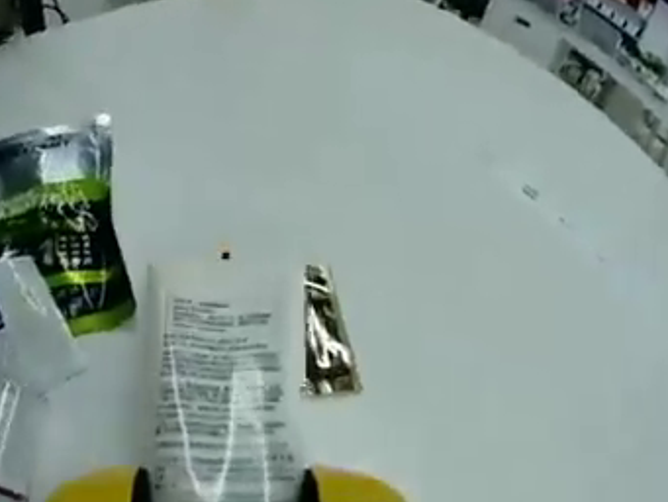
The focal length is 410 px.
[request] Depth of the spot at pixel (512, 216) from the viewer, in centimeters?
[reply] I'd estimate 28.7 cm.
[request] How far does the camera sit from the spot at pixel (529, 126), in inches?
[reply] Somewhere near 17.0 in.
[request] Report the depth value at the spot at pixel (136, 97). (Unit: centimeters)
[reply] 26.5 cm or so.
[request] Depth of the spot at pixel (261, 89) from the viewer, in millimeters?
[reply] It's roughly 307 mm from the lens.
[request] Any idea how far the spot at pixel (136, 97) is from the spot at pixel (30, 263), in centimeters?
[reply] 16.7 cm
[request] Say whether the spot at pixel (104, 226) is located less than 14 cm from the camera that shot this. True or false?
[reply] false
